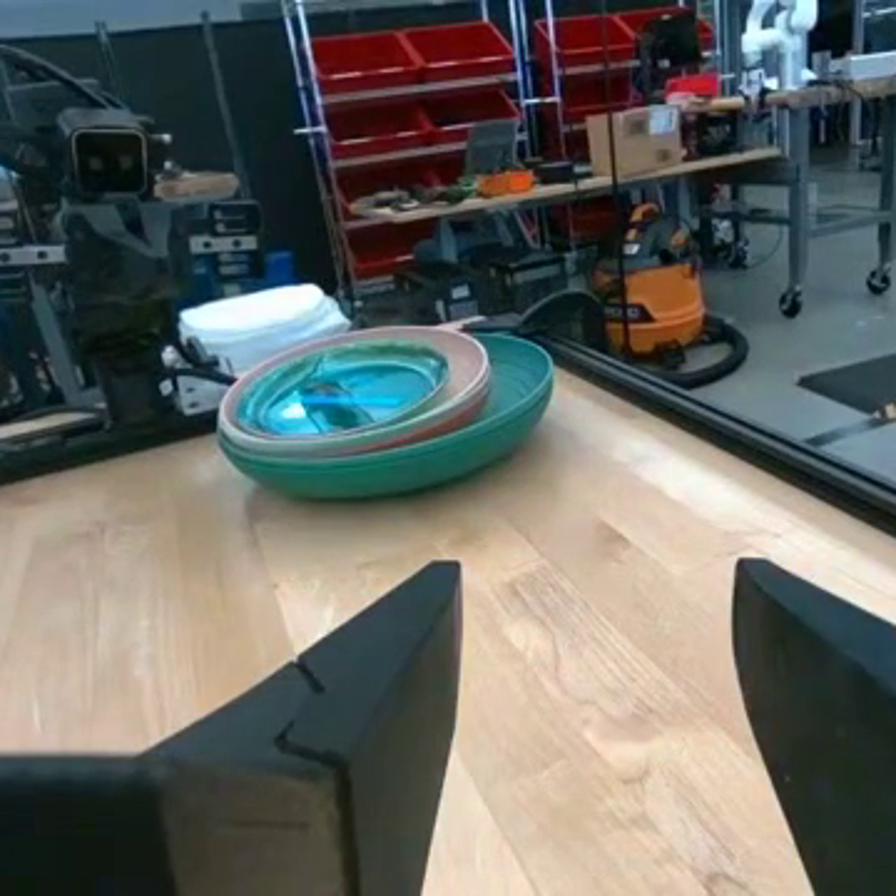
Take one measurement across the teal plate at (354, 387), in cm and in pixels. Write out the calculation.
Physical size ≈ 15.0 cm
Edge pixels: (240, 407), (446, 372)
Size in pixels = sqrt((446 - 240)^2 + (407 - 372)^2) = 209 px
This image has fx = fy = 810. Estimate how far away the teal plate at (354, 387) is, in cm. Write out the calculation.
Distance from the camera = focal length * physical size / size in pixels = 810 * 15.0 / 209 = 58.1 cm
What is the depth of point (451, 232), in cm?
341.6
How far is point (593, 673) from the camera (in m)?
0.352
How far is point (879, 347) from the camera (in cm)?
321.6
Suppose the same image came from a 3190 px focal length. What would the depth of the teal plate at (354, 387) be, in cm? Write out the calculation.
Distance from the camera = focal length * physical size / size in pixels = 3190 * 15.0 / 209 = 228.9 cm
